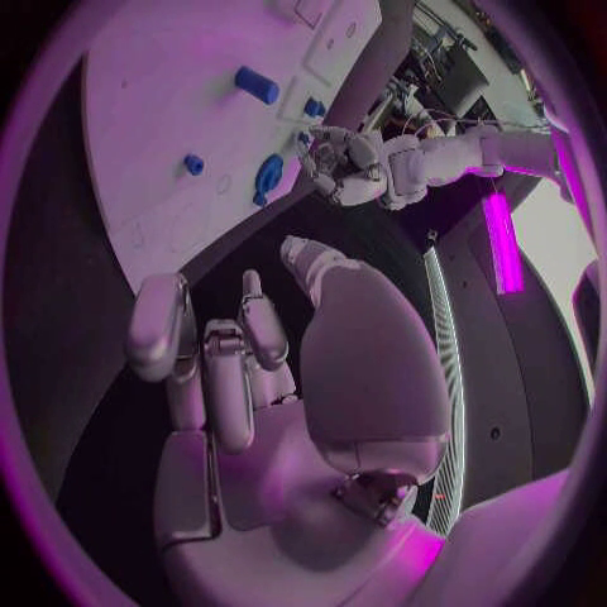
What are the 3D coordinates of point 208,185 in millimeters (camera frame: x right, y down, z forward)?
(-103, -107, 160)

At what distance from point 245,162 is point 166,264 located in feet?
0.49

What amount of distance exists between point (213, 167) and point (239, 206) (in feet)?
0.36

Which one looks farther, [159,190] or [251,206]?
[251,206]

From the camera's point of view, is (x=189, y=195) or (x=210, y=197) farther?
(x=210, y=197)

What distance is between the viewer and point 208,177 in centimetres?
15.3

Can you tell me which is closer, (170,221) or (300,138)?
(170,221)

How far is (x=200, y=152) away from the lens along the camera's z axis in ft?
0.39

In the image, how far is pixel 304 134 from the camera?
246 mm

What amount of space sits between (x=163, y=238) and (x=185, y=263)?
0.234ft

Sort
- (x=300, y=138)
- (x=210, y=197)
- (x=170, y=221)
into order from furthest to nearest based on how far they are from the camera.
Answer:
(x=300, y=138), (x=210, y=197), (x=170, y=221)

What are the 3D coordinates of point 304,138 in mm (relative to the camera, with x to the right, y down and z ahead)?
(9, -228, 243)

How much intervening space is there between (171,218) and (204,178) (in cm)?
4.8

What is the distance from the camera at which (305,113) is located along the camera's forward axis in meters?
0.21

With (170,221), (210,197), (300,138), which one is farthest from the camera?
(300,138)

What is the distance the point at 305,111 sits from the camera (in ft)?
0.66

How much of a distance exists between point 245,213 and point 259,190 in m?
0.05

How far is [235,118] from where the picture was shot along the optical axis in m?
0.13

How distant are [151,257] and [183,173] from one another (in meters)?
0.08

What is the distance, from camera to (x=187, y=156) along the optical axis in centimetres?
10.9

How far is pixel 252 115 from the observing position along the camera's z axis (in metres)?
0.14

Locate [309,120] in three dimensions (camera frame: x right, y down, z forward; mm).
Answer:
(19, -264, 241)

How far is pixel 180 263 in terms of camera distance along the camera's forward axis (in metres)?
0.20
